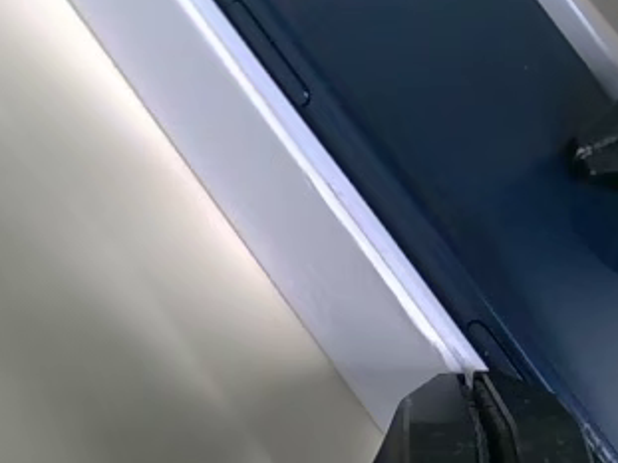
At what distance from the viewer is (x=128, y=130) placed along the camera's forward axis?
12.1 cm

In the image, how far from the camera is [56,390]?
100 millimetres

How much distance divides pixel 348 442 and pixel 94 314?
3.9 cm

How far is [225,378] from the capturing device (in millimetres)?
110

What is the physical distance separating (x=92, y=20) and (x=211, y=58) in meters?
0.026

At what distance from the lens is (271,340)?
11.3cm

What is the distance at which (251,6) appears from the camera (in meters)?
0.118

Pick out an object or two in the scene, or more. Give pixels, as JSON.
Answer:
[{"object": "phone", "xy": [418, 32]}]

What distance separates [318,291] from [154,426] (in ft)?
0.093

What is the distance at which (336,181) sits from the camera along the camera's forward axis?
104 millimetres

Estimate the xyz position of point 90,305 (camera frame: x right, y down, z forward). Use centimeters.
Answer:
(-2.9, 1.0, 10.8)

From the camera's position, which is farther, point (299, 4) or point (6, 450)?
point (299, 4)

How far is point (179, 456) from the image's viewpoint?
0.334ft

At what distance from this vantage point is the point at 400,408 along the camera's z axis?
8.0 cm

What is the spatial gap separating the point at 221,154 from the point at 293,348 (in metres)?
0.029

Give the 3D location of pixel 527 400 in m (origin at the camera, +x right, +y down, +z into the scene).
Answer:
(0.023, 0.018, 0.079)

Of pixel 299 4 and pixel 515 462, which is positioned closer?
pixel 515 462
